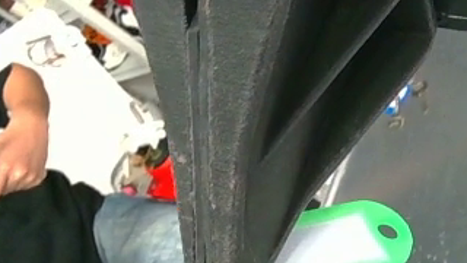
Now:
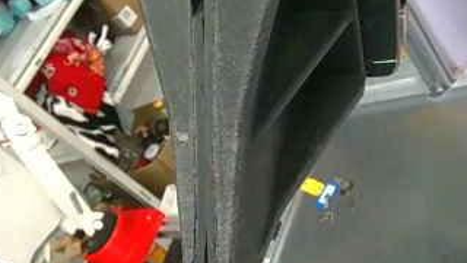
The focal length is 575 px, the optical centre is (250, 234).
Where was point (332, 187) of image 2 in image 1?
[403, 89]
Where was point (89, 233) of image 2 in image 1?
[154, 145]
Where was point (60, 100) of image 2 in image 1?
[128, 10]
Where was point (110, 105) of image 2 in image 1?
hidden
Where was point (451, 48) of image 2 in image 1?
out of view
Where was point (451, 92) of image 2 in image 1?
out of view
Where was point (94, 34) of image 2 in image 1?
out of view
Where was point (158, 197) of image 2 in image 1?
hidden
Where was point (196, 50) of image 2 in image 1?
moved
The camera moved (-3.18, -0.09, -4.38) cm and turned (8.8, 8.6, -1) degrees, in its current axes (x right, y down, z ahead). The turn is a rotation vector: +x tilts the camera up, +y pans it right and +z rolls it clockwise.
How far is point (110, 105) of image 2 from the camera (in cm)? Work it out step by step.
In image 1: hidden, so can't triangulate
Depth: about 198.9 cm
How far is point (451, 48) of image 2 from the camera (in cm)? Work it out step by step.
In image 1: out of view, so can't triangulate
Depth: about 80.1 cm
